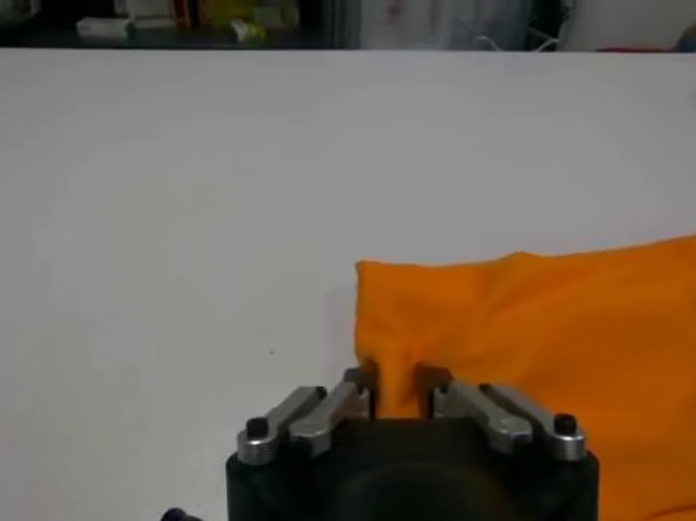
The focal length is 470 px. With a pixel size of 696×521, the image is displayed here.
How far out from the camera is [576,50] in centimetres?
193.7

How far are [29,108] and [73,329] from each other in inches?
10.46

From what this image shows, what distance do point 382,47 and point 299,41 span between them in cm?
26.2

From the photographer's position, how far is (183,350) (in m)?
0.247

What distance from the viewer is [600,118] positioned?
0.469 metres

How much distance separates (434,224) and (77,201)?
248 mm

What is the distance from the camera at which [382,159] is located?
38.8cm

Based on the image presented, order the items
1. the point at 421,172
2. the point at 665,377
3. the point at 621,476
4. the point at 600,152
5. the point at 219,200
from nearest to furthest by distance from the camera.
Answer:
the point at 621,476 < the point at 665,377 < the point at 219,200 < the point at 421,172 < the point at 600,152

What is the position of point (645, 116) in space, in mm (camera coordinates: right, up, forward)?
(318, 154, 478)

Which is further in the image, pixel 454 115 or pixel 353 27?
pixel 353 27

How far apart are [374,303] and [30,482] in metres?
0.175

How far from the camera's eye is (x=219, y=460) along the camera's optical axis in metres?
0.207

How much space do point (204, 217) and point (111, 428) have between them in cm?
15.2

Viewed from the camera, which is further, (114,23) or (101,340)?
(114,23)

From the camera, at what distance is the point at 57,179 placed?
1.137 ft

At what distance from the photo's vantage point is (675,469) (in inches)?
9.20

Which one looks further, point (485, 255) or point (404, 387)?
point (485, 255)

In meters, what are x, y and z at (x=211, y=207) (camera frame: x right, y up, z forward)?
(-0.095, 0.037, 0.332)

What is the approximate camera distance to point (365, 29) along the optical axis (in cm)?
135.7

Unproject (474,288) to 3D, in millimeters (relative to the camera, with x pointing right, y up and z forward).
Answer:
(76, -17, 275)

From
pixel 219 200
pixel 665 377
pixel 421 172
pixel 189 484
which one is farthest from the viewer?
pixel 421 172

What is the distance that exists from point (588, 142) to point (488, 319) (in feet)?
0.859

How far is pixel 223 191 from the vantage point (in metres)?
0.346
